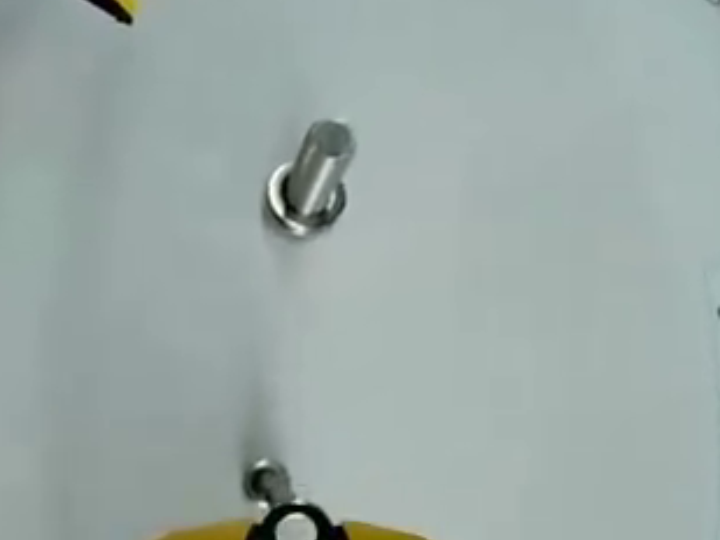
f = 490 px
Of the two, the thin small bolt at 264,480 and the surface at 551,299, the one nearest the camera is the thin small bolt at 264,480.
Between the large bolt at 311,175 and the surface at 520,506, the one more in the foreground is the large bolt at 311,175.
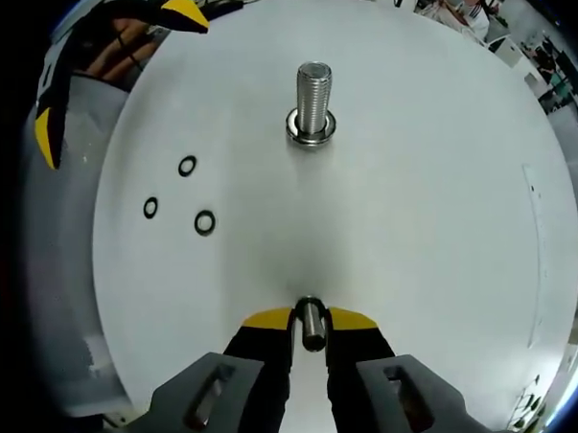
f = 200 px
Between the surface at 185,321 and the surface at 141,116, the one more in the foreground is the surface at 185,321.
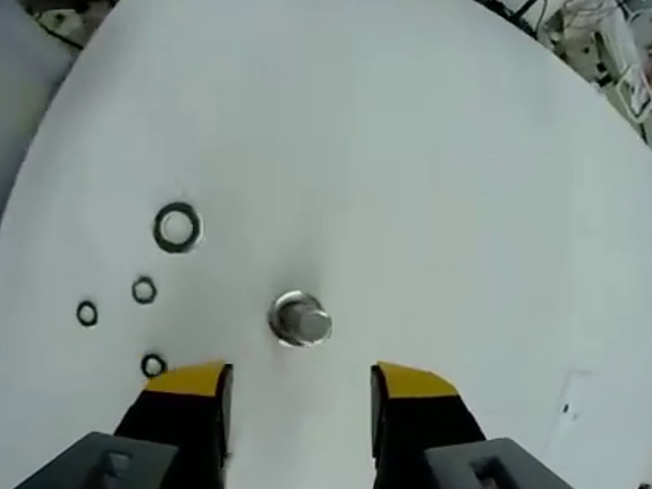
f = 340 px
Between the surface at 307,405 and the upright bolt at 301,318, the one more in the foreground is the upright bolt at 301,318.
